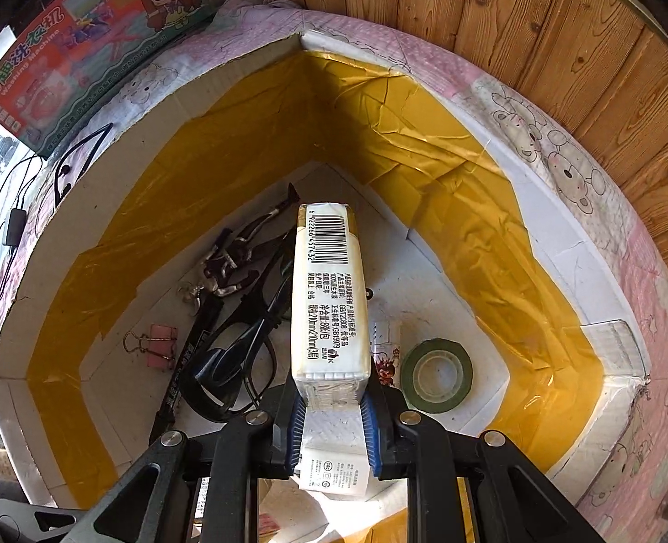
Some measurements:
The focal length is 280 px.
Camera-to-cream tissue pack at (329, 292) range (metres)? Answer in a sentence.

It's about 0.089 meters away.

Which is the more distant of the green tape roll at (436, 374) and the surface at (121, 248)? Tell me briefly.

Looks like the green tape roll at (436, 374).

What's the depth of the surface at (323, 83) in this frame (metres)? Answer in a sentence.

The depth is 0.122 meters.

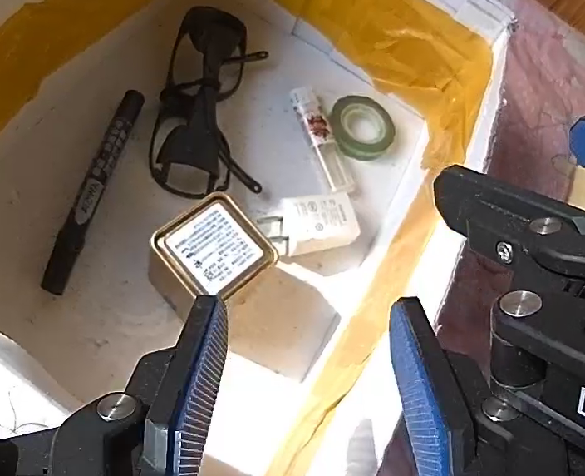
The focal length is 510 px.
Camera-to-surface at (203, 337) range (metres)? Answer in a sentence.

It's about 0.101 meters away.

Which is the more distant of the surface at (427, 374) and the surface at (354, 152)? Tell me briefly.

Looks like the surface at (354, 152).

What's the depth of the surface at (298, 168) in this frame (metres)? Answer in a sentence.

The depth is 0.323 meters.

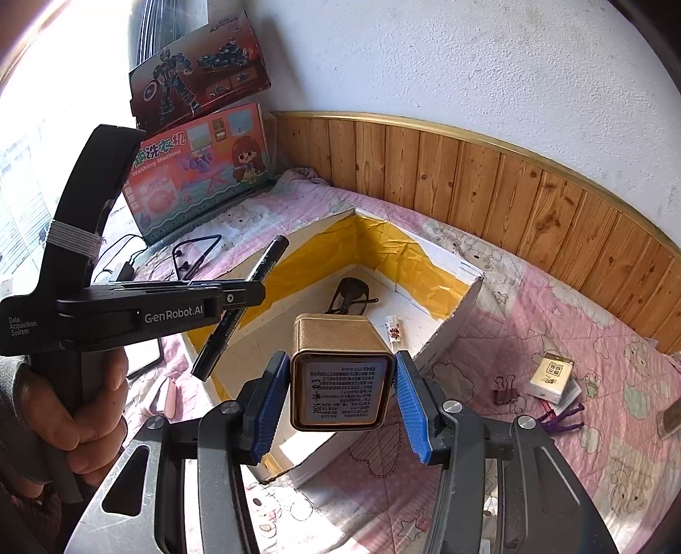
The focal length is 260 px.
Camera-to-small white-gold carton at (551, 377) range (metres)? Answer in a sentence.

It's about 0.244 meters away.

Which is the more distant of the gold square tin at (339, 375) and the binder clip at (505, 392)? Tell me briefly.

Looks like the binder clip.

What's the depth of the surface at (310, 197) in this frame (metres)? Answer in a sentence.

The depth is 0.657 meters.

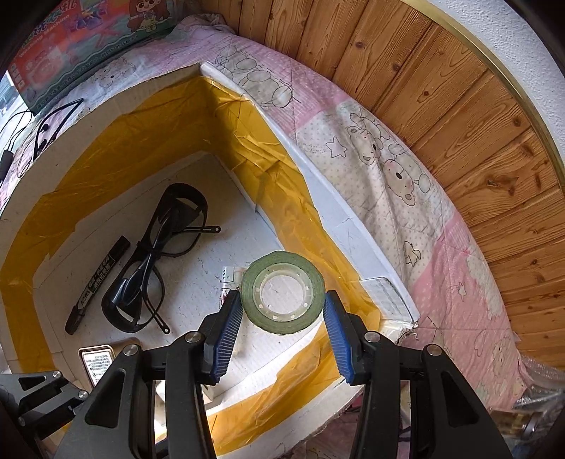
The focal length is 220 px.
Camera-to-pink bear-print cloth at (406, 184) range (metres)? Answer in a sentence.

It's about 0.261 meters away.

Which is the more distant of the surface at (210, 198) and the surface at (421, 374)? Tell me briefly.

Looks like the surface at (210, 198).

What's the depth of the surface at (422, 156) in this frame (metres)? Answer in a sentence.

The depth is 0.277 meters.

